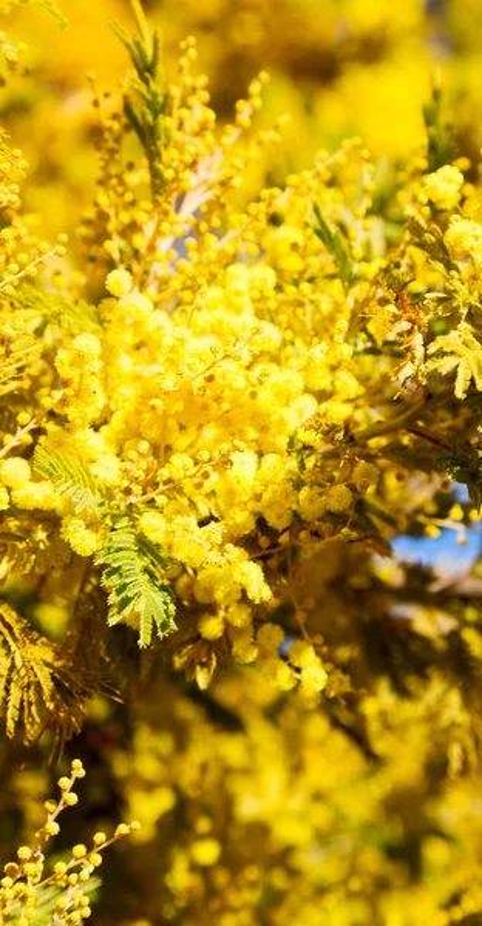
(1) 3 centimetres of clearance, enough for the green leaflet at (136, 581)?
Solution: Yes.
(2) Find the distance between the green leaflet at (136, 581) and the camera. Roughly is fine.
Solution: 13 inches.
